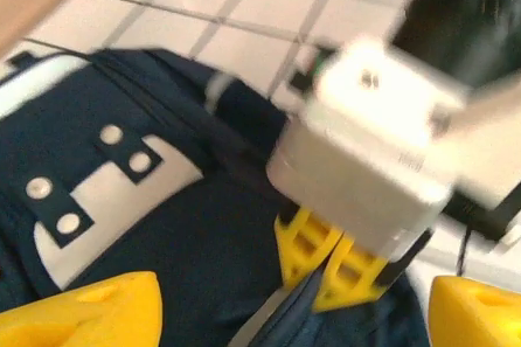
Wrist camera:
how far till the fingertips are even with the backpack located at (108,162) Approx. 21.0 cm.
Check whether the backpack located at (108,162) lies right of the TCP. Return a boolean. False
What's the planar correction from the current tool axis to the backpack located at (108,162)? Left: 12.8 cm, then down: 9.2 cm.
